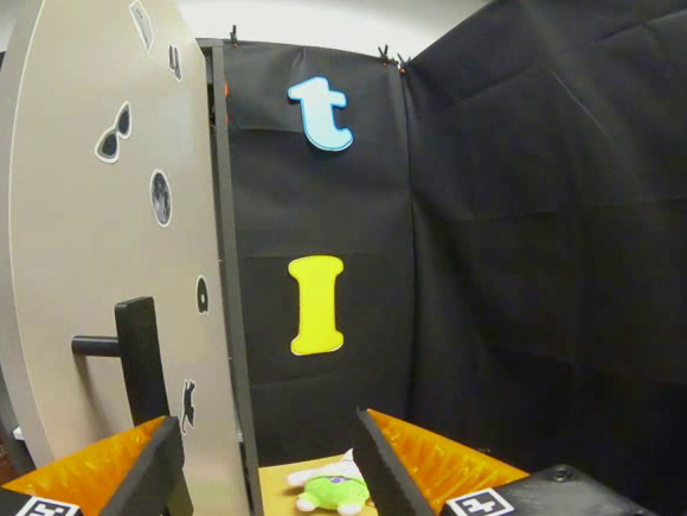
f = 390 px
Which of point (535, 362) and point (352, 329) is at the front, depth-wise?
That would be point (535, 362).
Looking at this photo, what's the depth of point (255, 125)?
Roughly 38.9 inches from the viewpoint.
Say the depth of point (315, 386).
Approximately 42.0 inches.
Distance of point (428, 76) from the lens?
It's 44.2 inches away.
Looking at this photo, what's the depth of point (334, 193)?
The depth is 43.4 inches.
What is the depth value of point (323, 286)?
Approximately 42.5 inches.
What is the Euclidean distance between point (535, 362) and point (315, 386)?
24.5 inches or so.
